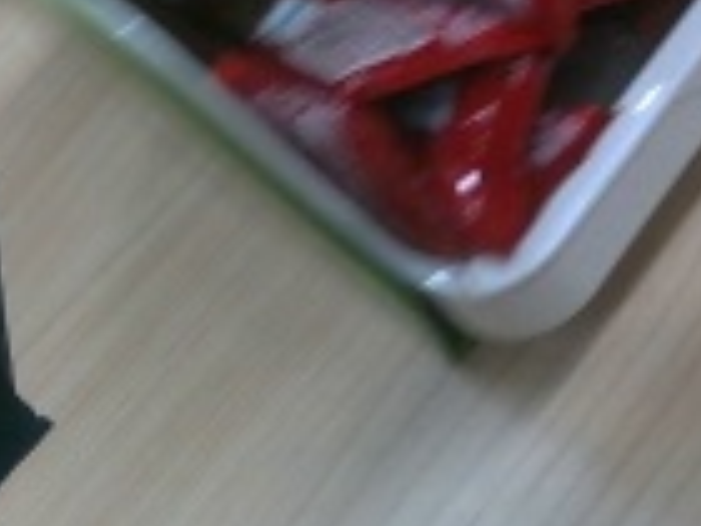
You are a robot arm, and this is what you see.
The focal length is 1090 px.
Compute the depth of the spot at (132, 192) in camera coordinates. 28.6cm
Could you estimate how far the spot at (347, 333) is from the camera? 23.3cm
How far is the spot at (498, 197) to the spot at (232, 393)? 11.0cm
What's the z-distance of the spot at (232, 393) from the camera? 24.2cm
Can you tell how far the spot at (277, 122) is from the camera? 14.8cm
